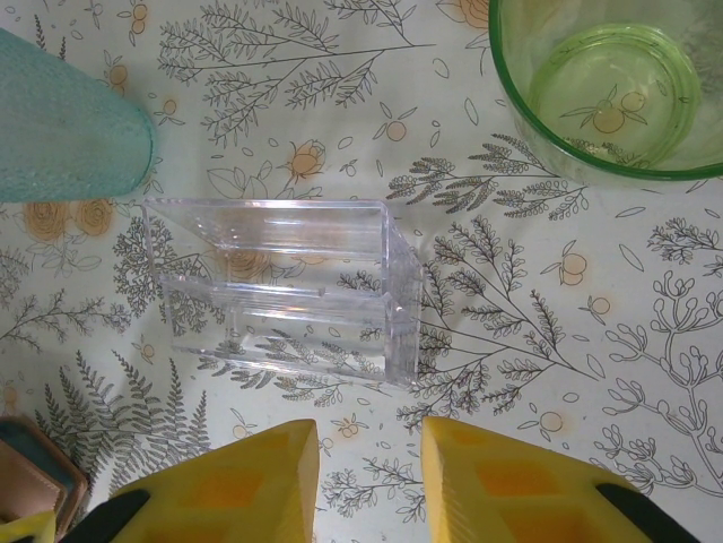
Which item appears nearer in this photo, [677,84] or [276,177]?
[677,84]

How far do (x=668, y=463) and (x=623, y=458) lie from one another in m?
0.017

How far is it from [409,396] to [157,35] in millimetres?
240

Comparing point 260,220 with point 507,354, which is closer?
point 507,354

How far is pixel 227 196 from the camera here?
23.7cm

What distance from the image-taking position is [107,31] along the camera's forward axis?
25.6 centimetres

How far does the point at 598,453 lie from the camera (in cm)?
18.8

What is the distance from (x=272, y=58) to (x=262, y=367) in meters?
0.161

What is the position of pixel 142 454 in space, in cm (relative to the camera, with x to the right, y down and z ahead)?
(-13.4, 11.1, 26.4)

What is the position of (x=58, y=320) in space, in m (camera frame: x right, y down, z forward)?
(-0.197, 0.032, 0.280)

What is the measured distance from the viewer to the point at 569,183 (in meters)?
0.186

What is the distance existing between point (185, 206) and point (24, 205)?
13.0 cm

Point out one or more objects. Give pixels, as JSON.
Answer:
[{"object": "clear box", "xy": [284, 289]}]

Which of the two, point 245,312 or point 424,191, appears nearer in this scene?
point 424,191

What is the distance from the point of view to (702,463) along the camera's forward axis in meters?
0.176

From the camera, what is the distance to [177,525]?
5.8 centimetres

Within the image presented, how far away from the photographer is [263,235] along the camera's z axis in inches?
9.01

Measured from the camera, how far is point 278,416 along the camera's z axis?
0.234 m
